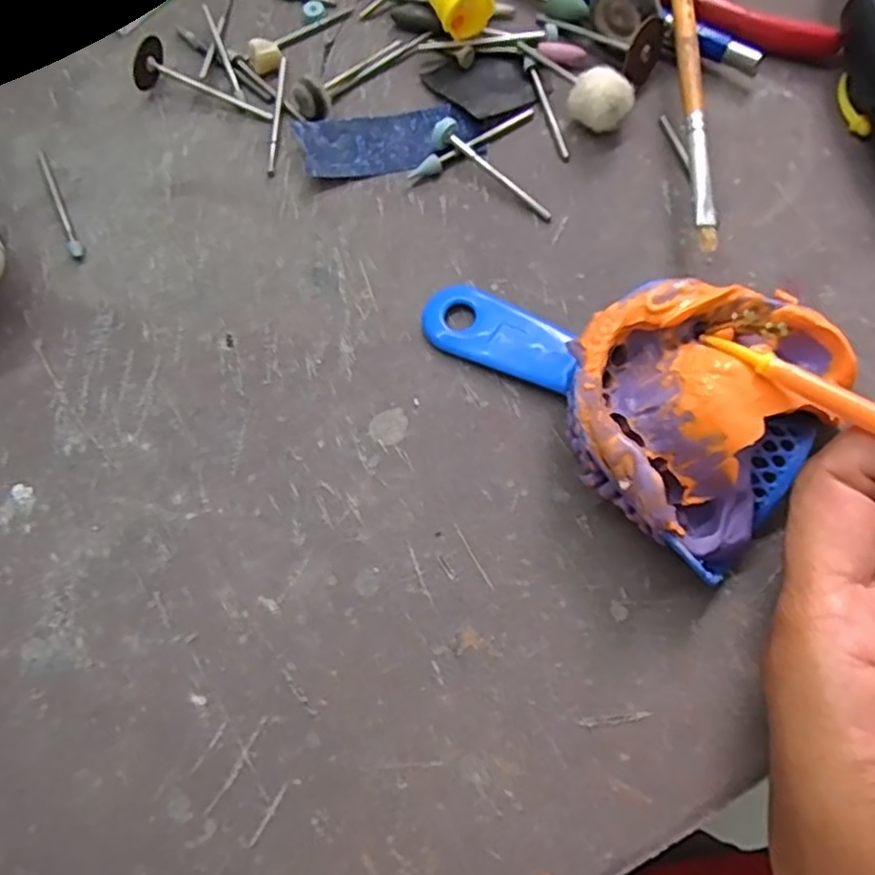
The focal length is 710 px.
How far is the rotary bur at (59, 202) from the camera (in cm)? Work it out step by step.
Opposite edges: (37, 154), (81, 262)
Actual size ≈ 3.7 cm
Size in pixels = √((81 − 37)² + (262 − 154)²) = 117 px
Depth = focal length × actual size ÷ size in pixels = 710 × 3.7 ÷ 117 = 22.5 cm
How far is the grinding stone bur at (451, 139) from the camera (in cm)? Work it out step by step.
Opposite edges: (440, 120), (548, 222)
Actual size ≈ 4.7 cm
Size in pixels = √((548 − 440)² + (222 − 120)²) = 149 px
Depth = focal length × actual size ÷ size in pixels = 710 × 4.7 ÷ 149 = 22.4 cm
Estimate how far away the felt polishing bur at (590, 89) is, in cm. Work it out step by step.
Opposite edges: (518, 42), (631, 111)
Actual size ≈ 4.2 cm
Size in pixels = √((631 − 518)² + (111 − 42)²) = 132 px
Depth = focal length × actual size ÷ size in pixels = 710 × 4.2 ÷ 132 = 22.6 cm
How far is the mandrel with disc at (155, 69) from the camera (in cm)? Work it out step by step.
Opposite edges: (143, 39), (270, 123)
Actual size ≈ 5.0 cm
Size in pixels = √((270 − 143)² + (123 − 39)²) = 152 px
Depth = focal length × actual size ÷ size in pixels = 710 × 5.0 ÷ 152 = 23.4 cm
